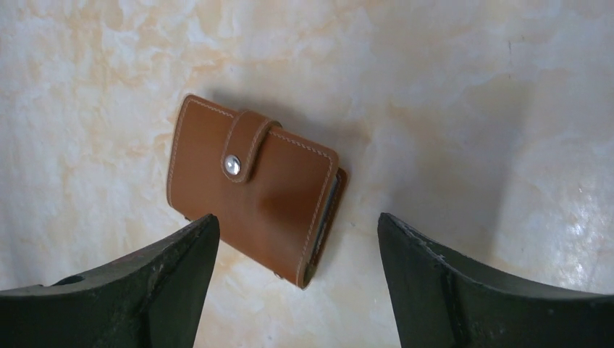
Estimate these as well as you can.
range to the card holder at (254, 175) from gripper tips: 3.1 centimeters
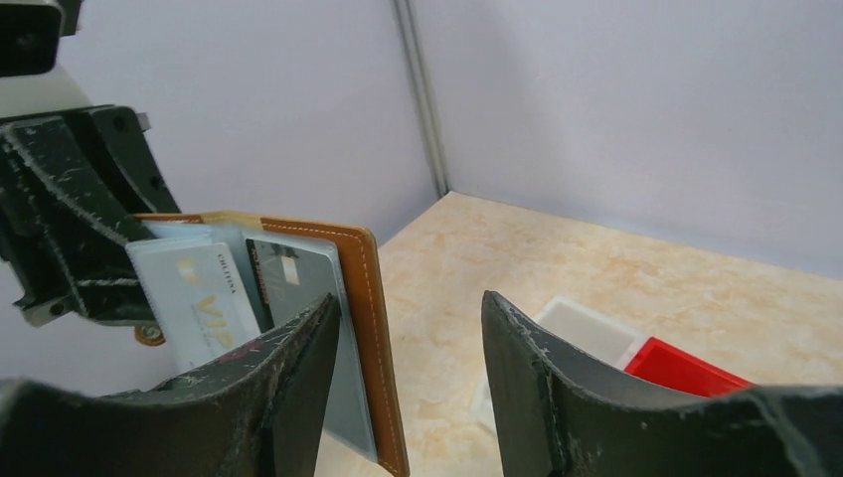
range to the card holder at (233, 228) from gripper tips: 8.0 centimeters
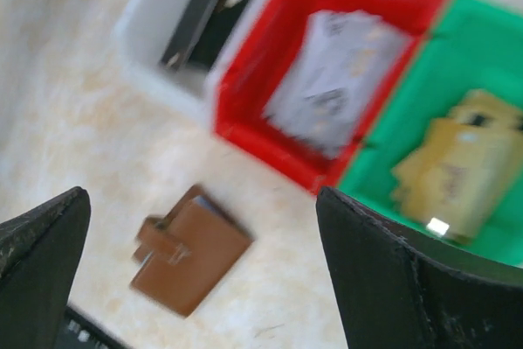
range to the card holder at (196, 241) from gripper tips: 21.9 centimeters
